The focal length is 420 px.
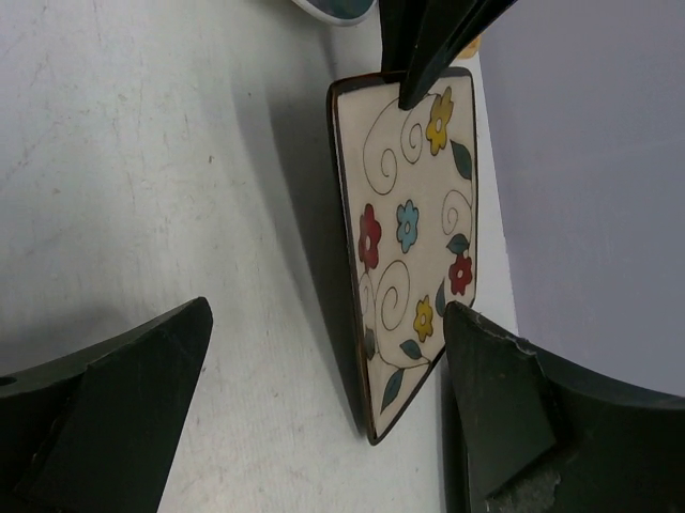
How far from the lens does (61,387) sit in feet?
0.236

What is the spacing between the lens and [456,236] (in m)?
0.355

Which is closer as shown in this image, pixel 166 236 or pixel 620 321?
pixel 166 236

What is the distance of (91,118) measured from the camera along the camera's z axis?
0.503 feet

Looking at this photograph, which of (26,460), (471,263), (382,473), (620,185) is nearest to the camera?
(26,460)

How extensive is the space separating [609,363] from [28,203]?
1.995 feet

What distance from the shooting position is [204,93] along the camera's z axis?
194 millimetres

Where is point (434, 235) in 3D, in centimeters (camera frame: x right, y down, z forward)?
(6.8, -2.0, 31.5)

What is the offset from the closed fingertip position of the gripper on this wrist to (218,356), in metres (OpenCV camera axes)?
(-0.049, 0.025, 0.037)

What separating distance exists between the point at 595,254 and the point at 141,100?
0.534 metres

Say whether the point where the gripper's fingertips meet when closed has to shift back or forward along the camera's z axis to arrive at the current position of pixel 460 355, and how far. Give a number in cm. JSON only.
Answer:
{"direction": "back", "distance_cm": 2.2}

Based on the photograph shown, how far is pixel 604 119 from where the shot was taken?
1.625 feet

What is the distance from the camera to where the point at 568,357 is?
1.820 ft

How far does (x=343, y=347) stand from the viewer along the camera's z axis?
25.8cm

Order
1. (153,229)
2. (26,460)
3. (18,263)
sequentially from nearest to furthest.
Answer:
1. (26,460)
2. (18,263)
3. (153,229)

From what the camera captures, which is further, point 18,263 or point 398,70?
point 398,70

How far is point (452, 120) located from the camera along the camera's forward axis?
1.056ft

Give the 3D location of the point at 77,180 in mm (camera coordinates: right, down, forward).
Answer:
(-94, -29, 148)

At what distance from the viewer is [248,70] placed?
0.218m

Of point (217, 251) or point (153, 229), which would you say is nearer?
point (153, 229)

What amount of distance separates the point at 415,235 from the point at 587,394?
8.81 inches

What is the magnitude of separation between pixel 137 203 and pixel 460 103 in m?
0.261

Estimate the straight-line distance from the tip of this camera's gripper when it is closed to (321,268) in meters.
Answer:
0.100

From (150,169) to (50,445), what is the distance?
12.6cm

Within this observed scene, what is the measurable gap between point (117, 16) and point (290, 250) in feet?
0.418

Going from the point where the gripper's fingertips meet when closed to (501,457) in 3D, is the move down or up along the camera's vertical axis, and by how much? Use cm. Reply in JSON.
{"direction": "down", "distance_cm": 2.8}

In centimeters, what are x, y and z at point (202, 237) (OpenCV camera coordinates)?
(-6.2, -1.1, 18.6)
